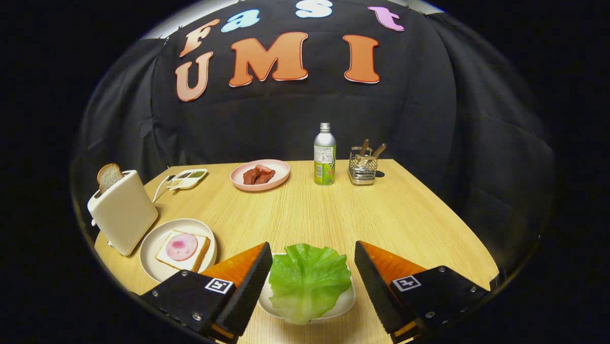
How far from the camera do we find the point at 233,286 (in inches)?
2.51

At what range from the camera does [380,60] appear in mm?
504

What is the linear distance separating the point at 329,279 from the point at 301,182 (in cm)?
40.4

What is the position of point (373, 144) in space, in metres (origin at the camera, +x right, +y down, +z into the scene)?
(0.314, -0.146, 0.714)

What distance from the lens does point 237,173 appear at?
577 mm

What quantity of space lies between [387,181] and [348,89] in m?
0.459

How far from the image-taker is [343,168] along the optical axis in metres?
0.614

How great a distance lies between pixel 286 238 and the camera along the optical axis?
11.73 inches

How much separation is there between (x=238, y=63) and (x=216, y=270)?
87.2cm

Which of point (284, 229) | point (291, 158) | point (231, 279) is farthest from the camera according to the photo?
point (291, 158)

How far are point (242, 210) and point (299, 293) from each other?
1.021 feet

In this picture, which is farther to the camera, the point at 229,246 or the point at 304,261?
the point at 229,246

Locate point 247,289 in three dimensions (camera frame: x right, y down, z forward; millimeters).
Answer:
(-35, 79, 70)

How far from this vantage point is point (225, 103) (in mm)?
704

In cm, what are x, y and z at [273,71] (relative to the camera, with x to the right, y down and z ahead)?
(-14.7, -50.9, 60.0)

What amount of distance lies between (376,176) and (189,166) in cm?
86.0

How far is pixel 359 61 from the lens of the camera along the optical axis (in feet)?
1.732

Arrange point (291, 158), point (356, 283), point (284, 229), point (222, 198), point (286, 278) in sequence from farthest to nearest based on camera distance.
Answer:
point (291, 158) → point (222, 198) → point (284, 229) → point (356, 283) → point (286, 278)

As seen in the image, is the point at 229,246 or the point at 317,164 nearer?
the point at 229,246

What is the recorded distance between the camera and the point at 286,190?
492 millimetres

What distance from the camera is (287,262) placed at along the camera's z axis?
157 mm

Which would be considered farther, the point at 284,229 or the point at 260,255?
the point at 284,229

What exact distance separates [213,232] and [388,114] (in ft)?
2.592
